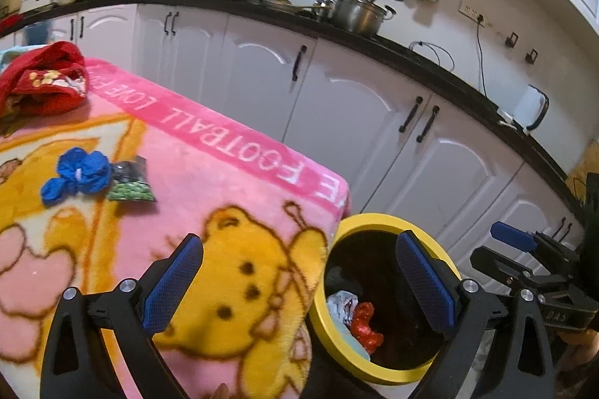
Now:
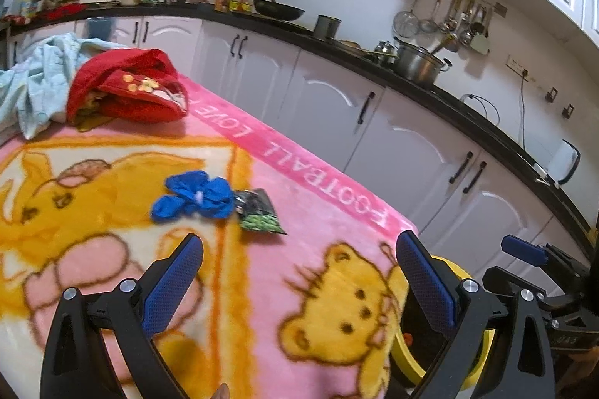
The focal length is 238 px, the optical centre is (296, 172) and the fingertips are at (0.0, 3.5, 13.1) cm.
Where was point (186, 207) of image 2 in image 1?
[68, 186]
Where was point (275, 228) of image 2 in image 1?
[142, 195]
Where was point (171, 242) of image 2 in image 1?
[56, 223]
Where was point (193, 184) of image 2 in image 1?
[73, 162]
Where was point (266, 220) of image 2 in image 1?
[132, 188]
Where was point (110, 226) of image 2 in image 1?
[15, 217]
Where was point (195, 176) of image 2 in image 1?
[73, 154]
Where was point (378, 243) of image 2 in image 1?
[283, 203]
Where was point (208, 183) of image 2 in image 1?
[84, 159]
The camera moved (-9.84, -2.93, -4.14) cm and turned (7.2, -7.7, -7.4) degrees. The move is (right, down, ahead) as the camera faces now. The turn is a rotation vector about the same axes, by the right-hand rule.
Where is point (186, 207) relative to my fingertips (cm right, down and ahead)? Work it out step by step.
Same point in image 1: (68, 186)
Lens distortion: too large to triangulate
Depth ≈ 22.8 cm
Right of the camera ≈ -11.5 cm
Down from the camera ≈ 3.7 cm
Offset = (right, down, depth) − fingertips = (-11.5, 3.7, 22.8) − (0.0, 3.5, 13.1) = (-11.5, 0.2, 9.7) cm
Would closing now pinch that exact spot? no
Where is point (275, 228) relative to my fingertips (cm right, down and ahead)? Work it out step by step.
Same point in image 1: (142, 195)
Lens distortion: too large to triangulate
Depth ≈ 24.1 cm
Right of the camera = (x − centre x) × depth ÷ focal length = (275 − 296) × 24.1 ÷ 238 = -2.1 cm
Down from the camera = (y − centre y) × depth ÷ focal length = (228 − 172) × 24.1 ÷ 238 = 5.7 cm
Offset = (right, down, depth) − fingertips = (-2.1, 5.7, 24.1) − (0.0, 3.5, 13.1) = (-2.1, 2.2, 11.0) cm
Would closing now pinch that exact spot? no
